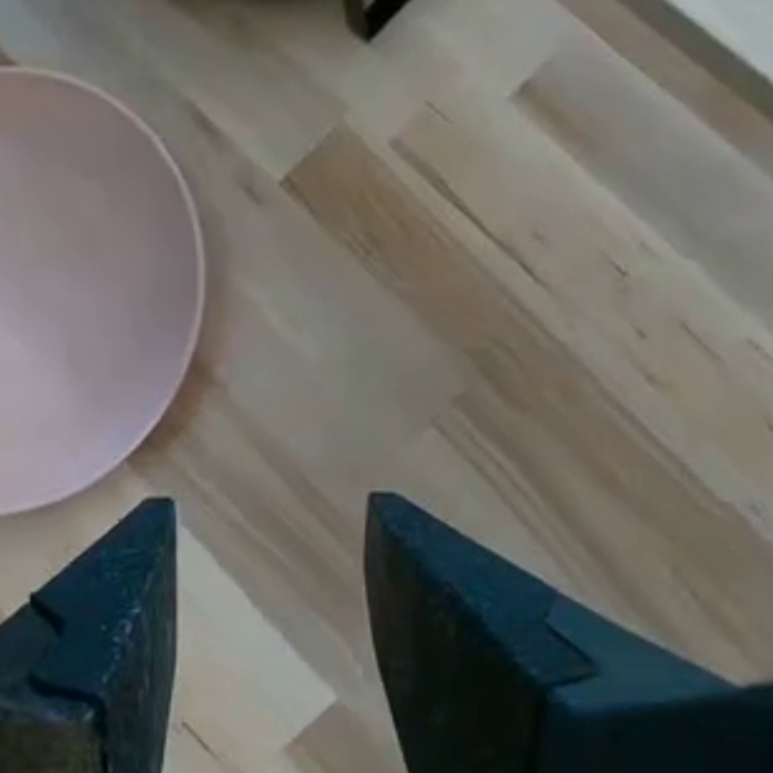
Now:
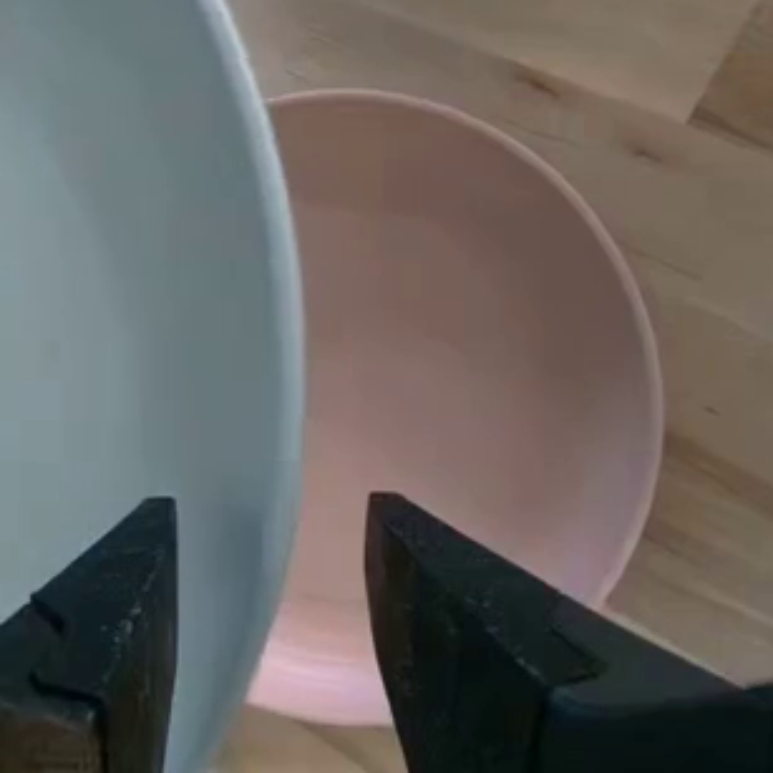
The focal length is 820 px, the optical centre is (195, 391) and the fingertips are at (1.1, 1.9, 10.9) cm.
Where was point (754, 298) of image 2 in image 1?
[280, 300]
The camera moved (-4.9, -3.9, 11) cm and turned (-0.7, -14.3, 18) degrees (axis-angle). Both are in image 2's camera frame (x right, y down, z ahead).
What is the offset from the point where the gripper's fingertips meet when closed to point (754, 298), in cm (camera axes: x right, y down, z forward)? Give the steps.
In image 1: (280, 300)
Lens distortion: small
Without the rotation = (280, 300) rotated by (0.7, 14.3, -18) degrees = (457, 228)
Parallax in x = 457 - 754 = -297 px
Pixels from centre = 457 - 195 = 262 px
Depth = (focal length · move right - pixels from centre · move ahead) / parallax = (820 · (-4.9) - 262 · 11) / (-297) = (-4018 - 2882) / (-297) = -6900 / (-297) = 23.2 cm
Right of the camera ≈ 16.0 cm
Down from the camera ≈ -2.7 cm
From the fingertips = (right, down, depth) - fingertips = (16.0, -2.7, 23.2) - (1.1, 1.9, 10.9) = (14.9, -4.6, 12.3) cm
Would closing now pinch that exact spot? no
